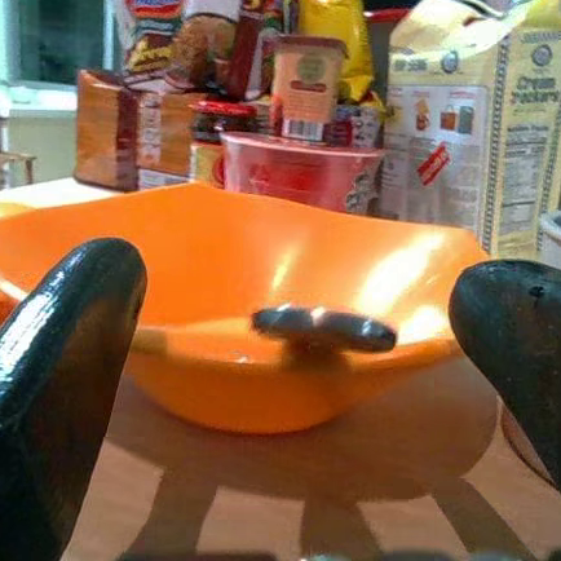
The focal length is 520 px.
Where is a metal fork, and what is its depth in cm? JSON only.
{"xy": [323, 327], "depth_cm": 9.0}
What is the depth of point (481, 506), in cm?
15.2
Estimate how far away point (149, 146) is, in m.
0.534
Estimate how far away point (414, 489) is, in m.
0.156
